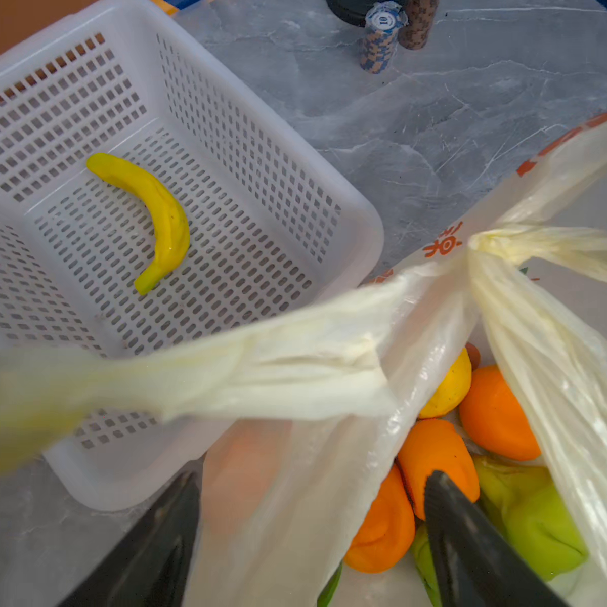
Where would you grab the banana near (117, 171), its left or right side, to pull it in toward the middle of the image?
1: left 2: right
2

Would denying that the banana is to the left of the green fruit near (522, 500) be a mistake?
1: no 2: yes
2

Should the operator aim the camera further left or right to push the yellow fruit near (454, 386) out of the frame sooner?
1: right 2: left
2

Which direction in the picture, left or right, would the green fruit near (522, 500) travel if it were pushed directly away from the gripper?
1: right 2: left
1

